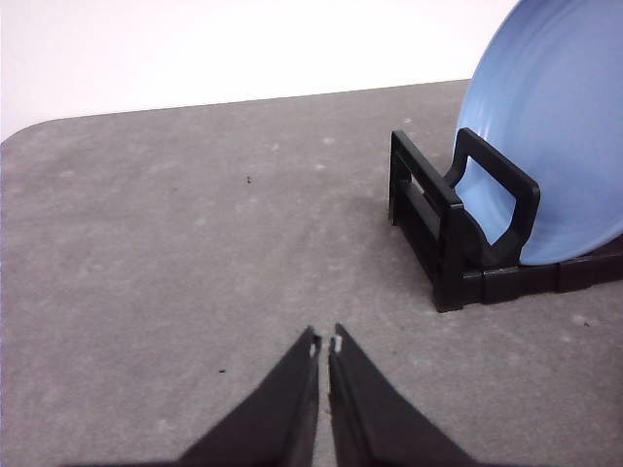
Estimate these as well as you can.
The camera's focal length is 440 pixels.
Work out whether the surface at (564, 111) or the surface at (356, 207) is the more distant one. surface at (356, 207)
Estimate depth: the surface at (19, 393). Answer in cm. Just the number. 25.4
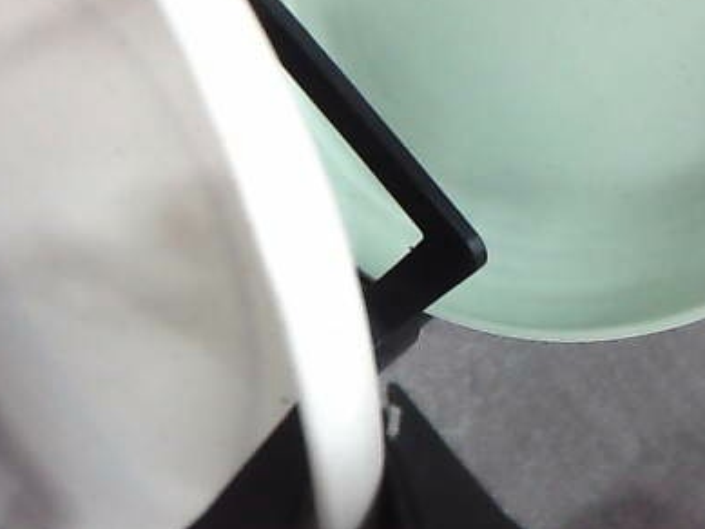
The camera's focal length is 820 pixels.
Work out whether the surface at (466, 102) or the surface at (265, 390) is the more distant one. surface at (466, 102)
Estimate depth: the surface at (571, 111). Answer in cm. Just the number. 23.5
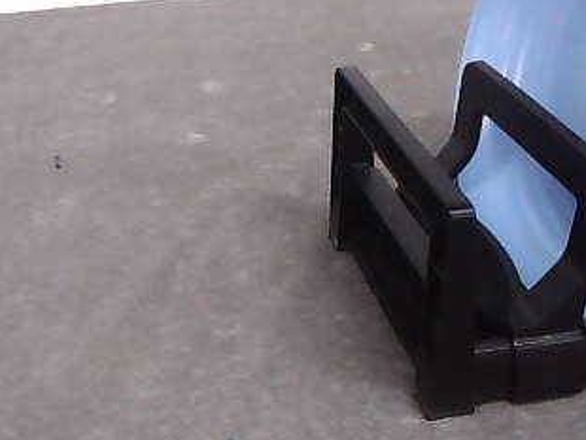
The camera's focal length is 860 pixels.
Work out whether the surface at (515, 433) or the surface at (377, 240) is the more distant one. surface at (377, 240)
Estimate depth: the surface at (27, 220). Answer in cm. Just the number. 40.2
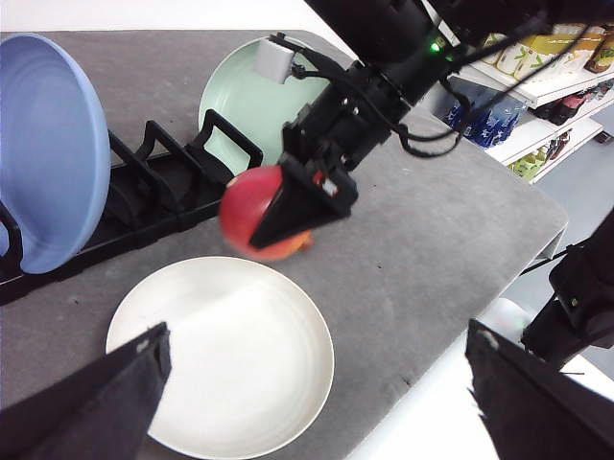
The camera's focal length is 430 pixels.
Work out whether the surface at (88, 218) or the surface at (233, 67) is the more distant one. surface at (233, 67)
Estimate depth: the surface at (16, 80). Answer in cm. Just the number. 39.5
